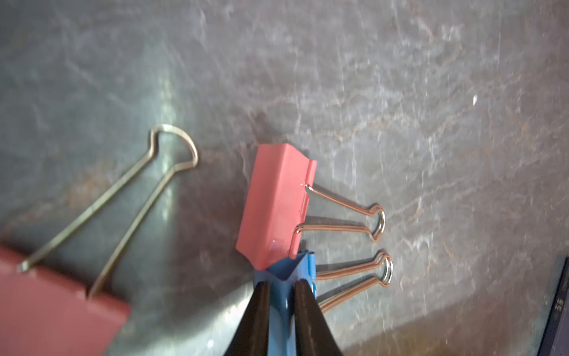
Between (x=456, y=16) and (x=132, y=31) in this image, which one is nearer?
(x=132, y=31)

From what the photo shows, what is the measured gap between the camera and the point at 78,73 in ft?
0.25

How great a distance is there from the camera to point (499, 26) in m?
0.18

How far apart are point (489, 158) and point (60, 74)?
304mm

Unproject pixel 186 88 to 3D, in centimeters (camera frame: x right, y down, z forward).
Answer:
(-4.3, -3.7, 9.0)

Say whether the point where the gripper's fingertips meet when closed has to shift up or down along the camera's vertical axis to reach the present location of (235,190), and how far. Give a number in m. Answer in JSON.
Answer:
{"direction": "up", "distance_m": 0.044}

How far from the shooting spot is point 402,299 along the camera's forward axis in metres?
0.15

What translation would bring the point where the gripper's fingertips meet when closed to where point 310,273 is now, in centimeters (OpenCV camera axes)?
(1.3, -0.6, 0.2)

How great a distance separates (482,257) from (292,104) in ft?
0.78

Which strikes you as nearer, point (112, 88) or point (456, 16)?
point (112, 88)

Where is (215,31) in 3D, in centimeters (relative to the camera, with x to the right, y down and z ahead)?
(-3.1, -6.3, 9.3)

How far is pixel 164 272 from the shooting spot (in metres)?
0.09

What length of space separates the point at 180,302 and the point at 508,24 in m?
0.34

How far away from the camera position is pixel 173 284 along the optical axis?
3.60 inches

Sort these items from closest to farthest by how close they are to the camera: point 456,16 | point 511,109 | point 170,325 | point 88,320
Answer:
point 88,320 → point 170,325 → point 456,16 → point 511,109

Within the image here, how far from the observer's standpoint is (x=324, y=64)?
0.12 meters

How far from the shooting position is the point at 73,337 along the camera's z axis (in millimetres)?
68

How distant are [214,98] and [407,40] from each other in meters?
0.14

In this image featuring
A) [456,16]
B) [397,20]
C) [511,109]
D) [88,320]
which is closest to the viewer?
[88,320]

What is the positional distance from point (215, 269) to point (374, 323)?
4.78 inches

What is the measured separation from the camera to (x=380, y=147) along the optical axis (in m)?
0.14

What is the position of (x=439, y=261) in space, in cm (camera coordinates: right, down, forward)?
(13.3, 6.8, 16.8)

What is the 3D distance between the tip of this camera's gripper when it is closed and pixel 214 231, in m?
0.04

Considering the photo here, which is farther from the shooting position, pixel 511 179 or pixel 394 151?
pixel 511 179

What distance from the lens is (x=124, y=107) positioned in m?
0.08

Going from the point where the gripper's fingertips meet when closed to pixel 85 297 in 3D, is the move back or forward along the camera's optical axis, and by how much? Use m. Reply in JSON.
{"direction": "back", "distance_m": 0.023}

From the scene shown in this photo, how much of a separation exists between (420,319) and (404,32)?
0.676 feet
